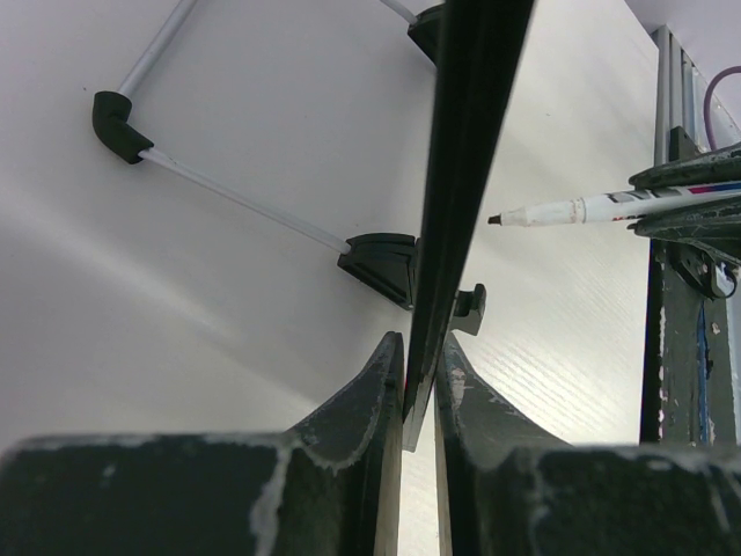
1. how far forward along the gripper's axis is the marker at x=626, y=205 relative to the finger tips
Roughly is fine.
Estimated 5 cm.
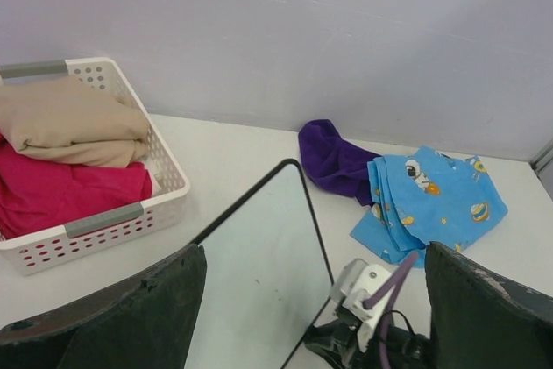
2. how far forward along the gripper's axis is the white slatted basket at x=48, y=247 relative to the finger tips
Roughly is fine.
Estimated 14 cm.
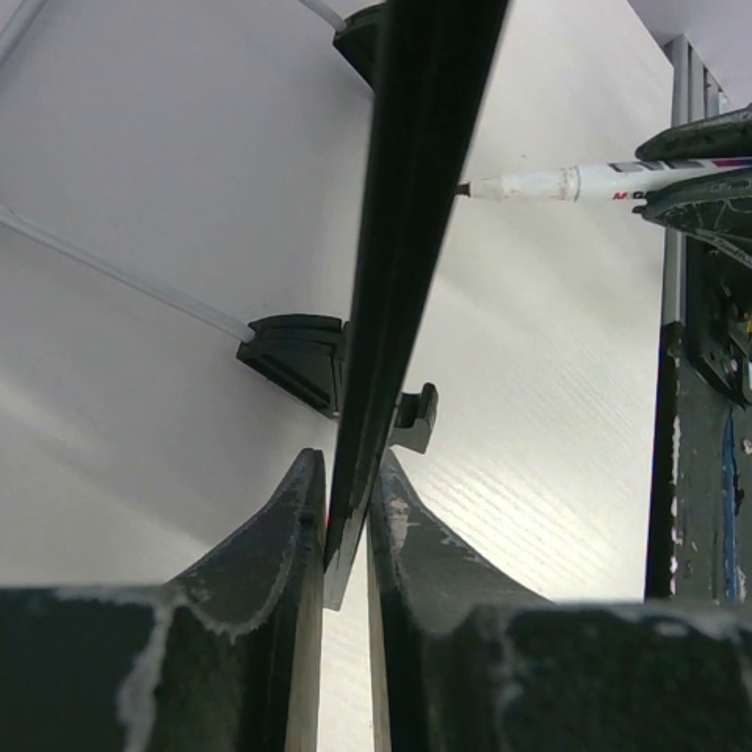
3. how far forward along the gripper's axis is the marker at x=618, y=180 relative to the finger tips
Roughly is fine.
Estimated 8 cm.
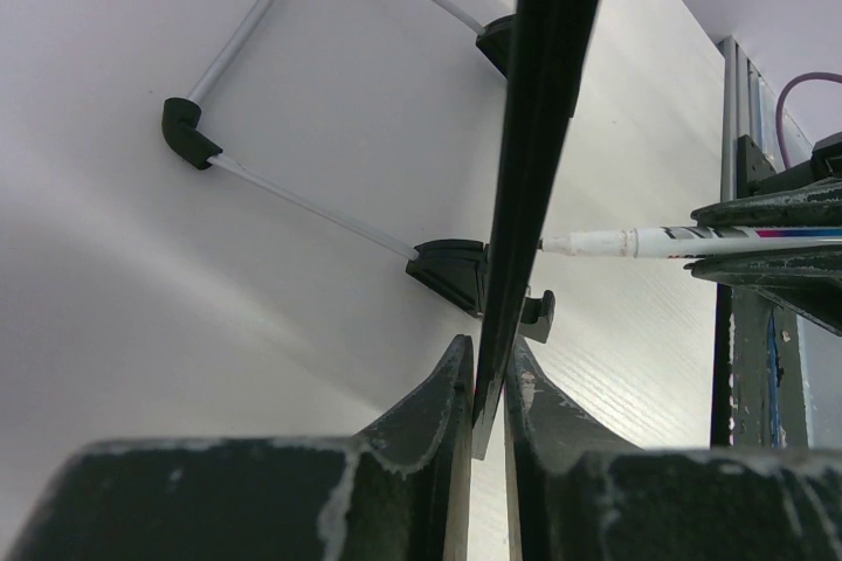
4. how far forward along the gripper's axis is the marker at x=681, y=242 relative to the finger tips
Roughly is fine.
Estimated 3 cm.
